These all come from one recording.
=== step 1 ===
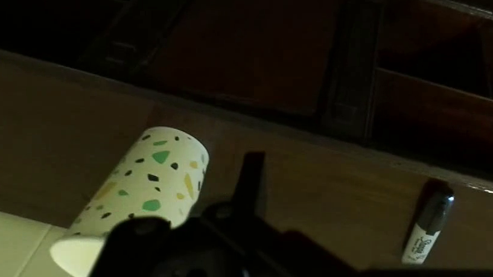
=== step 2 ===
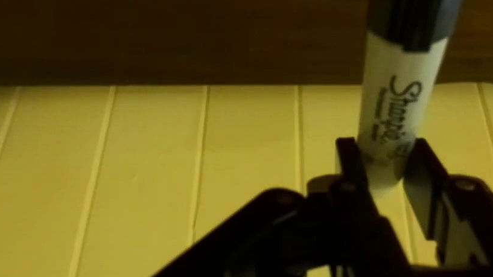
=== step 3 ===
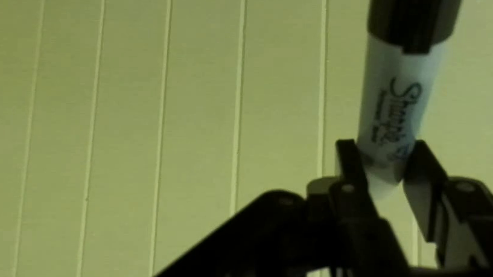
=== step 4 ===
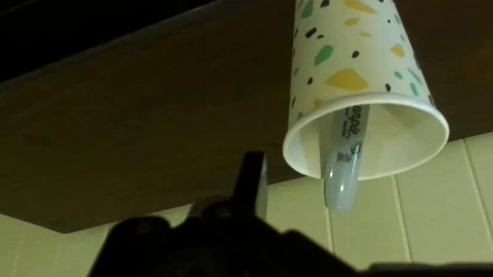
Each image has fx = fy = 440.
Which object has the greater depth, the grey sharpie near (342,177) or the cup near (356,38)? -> The grey sharpie
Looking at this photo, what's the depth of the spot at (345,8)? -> 22.9 cm
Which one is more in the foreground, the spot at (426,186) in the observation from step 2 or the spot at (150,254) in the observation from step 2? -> The spot at (426,186) in the observation from step 2
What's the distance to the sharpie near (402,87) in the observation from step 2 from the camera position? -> 11.9 cm
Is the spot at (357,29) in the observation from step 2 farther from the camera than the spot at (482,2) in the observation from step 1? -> Nope
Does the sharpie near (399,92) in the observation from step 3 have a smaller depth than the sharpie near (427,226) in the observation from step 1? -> Yep
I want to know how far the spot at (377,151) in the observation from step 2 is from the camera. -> 14.6 cm
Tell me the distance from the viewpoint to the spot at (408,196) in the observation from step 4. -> 46.0 cm
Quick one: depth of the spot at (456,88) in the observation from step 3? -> 34.3 cm
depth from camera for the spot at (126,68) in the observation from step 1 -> 37.5 cm
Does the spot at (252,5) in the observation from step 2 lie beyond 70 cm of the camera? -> Nope
